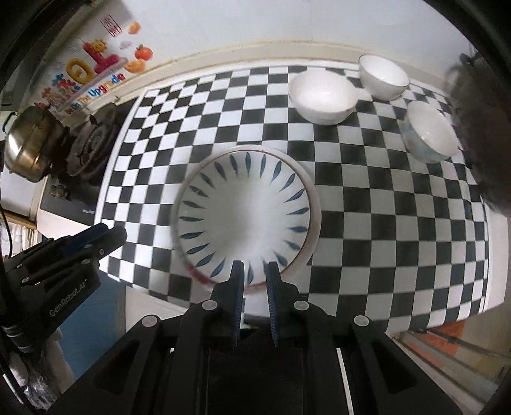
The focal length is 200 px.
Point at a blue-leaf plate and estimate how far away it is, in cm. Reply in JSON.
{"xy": [243, 223], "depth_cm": 26.8}
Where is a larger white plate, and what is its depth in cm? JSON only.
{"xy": [315, 204], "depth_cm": 22.6}
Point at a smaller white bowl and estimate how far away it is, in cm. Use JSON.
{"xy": [383, 77], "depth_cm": 28.4}
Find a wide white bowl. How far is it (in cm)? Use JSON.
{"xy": [323, 96], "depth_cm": 28.8}
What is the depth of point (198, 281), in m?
0.235
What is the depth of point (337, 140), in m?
0.286
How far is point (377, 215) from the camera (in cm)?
24.8
